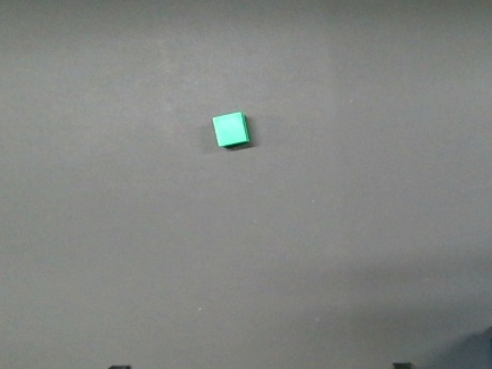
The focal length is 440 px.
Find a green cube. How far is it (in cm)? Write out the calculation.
Pixel: (231, 125)
Edges: (228, 114), (234, 145)
Size in the image = sqrt((234 - 228)**2 + (145 - 114)**2) = 32 px
Actual size ~ 3.8 cm
Distance from the camera = focal length * actual size / size in the image = 440 * 3.8 / 32 = 52.2 cm
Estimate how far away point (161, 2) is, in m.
0.541
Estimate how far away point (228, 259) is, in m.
0.589
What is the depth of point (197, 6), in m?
0.542
